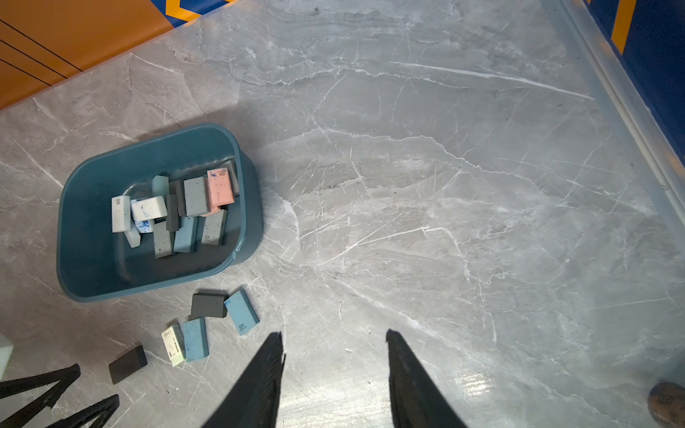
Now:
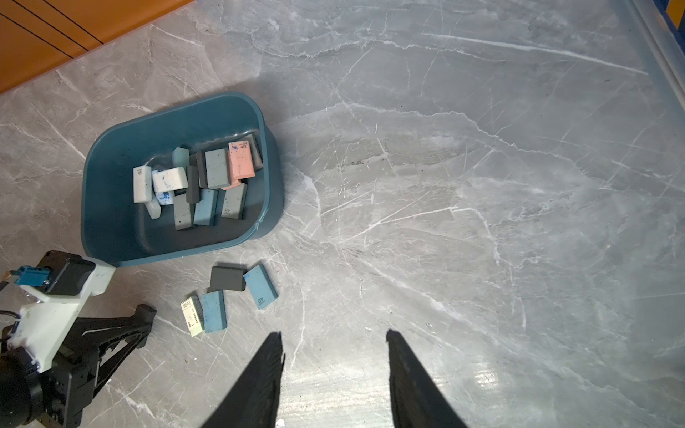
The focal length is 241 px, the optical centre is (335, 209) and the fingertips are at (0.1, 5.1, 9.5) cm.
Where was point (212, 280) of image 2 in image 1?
[193, 307]
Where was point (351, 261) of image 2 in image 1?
[330, 283]
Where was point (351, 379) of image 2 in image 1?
[333, 401]
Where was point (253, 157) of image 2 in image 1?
[232, 184]
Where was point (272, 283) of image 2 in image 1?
[253, 308]
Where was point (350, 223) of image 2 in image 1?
[328, 245]
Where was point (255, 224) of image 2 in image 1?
[234, 251]
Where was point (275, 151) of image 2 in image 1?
[253, 176]
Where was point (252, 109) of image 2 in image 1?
[227, 139]
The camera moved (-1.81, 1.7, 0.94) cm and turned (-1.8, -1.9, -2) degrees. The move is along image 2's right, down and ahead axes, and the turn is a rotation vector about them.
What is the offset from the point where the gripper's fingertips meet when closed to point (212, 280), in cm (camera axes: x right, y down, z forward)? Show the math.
In image 1: (193, 307)
Lens distortion: small, but non-square pixels can throw off triangulation
Estimated depth ≈ 30.4 cm
Right of the camera ≈ -15.5 cm
Down from the camera ≈ 8.4 cm
Offset = (right, down, depth) - fingertips = (-15.5, 8.4, 30.4) - (0.1, 5.1, 9.5) = (-15.6, 3.3, 20.9) cm
Between the fingers? no
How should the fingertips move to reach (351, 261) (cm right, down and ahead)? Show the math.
In image 1: (330, 283)
Lens distortion: small
Corrected for the turn = (330, 283) rotated by (1.8, 1.9, 2) degrees = (336, 275)
Disparity in x = 336 - 351 = -15 px
Pixels from centre = 336 - 335 = 1 px
Depth = (focal length * move right - pixels from centre * move ahead) / disparity = (241 * (-1.81) - 1 * 0.94) / (-15) = (-436.21 - 0.94) / (-15) = -437.15 / (-15) = 29.1 cm
Right of the camera ≈ 2.0 cm
Down from the camera ≈ 6.0 cm
Offset = (right, down, depth) - fingertips = (2.0, 6.0, 29.1) - (0.1, 5.1, 9.5) = (1.9, 0.9, 19.6) cm
Between the fingers? no
